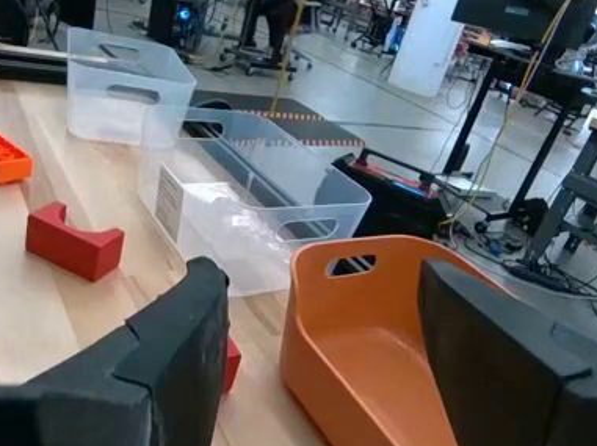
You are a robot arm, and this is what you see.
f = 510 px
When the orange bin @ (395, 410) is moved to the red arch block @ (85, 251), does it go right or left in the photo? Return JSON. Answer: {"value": "left"}
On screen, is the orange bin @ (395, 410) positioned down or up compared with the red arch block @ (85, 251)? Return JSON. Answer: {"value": "down"}
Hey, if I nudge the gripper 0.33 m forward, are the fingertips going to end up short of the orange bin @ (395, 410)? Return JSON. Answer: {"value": false}
